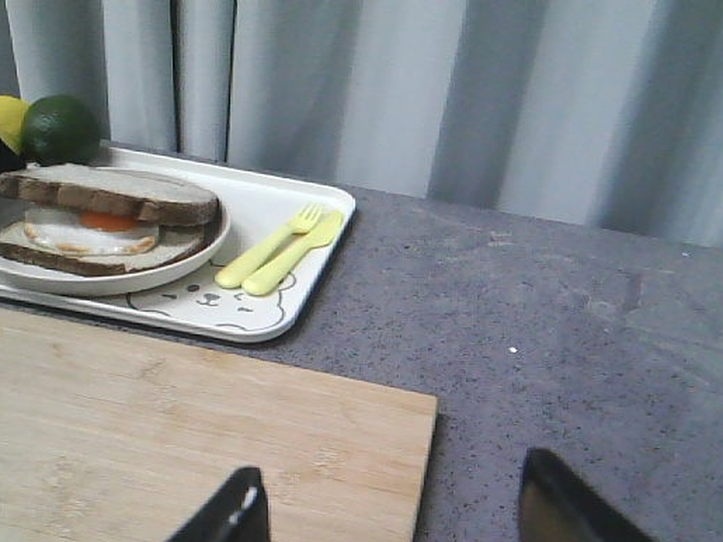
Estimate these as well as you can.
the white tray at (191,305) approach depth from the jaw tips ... 0.375 metres.
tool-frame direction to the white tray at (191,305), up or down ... Down.
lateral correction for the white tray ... Left.
